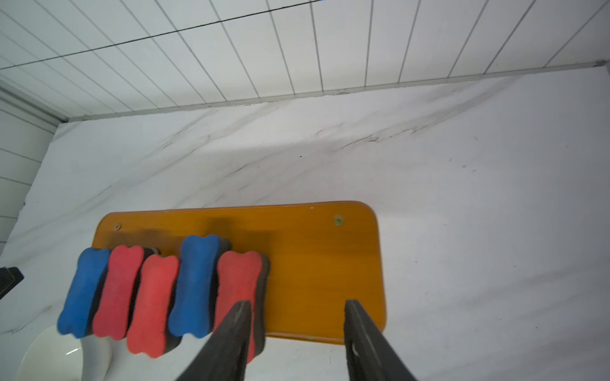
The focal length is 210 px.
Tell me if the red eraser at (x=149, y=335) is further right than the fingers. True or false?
False
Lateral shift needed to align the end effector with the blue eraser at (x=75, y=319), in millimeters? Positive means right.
-199
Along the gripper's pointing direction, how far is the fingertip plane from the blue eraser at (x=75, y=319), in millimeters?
58
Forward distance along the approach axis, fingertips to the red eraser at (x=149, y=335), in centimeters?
4.1
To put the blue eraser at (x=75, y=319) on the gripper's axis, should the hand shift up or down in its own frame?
down
